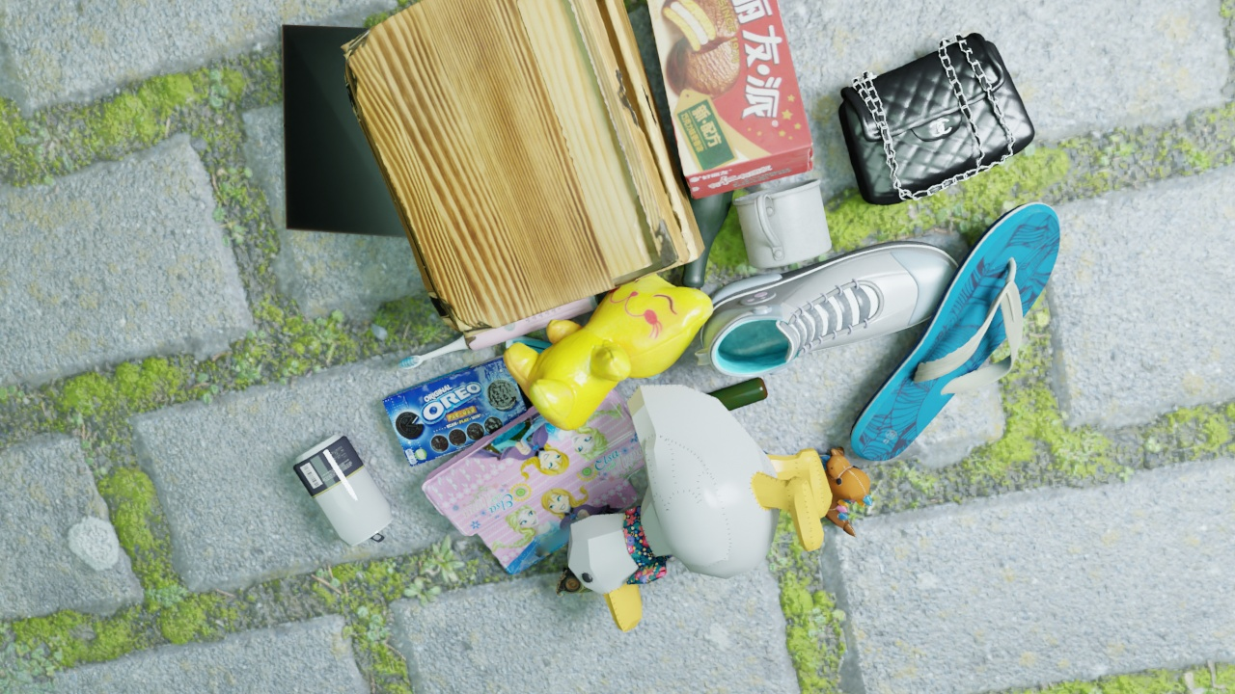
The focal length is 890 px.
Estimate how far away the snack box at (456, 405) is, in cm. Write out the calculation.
Opposite edges: (396, 438), (519, 386)
Real span parallel to the image plane ~ 14.4 cm
Apparent span = sqrt((519 - 396)**2 + (438 - 386)**2) = 134 px
Depth = focal length * real span / apparent span = 890 * 14.4 / 134 = 95.6 cm
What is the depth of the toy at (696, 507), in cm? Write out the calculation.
Opposite edges: (725, 404), (620, 630)
Real span parallel to the image plane ~ 23.9 cm
Apparent span = sqrt((725 - 620)**2 + (630 - 404)**2) = 249 px
Depth = focal length * real span / apparent span = 890 * 23.9 / 249 = 85.4 cm
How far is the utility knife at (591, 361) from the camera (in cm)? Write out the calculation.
Opposite edges: (505, 359), (679, 353)
Real span parallel to the image plane ~ 18.4 cm
Apparent span = sqrt((679 - 505)**2 + (359 - 353)**2) = 174 px
Depth = focal length * real span / apparent span = 890 * 18.4 / 174 = 94.1 cm
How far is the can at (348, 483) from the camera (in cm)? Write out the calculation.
Opposite edges: (315, 445), (378, 541)
Real span parallel to the image plane ~ 12.7 cm
Apparent span = sqrt((378 - 315)**2 + (541 - 445)**2) = 115 px
Depth = focal length * real span / apparent span = 890 * 12.7 / 115 = 98.3 cm
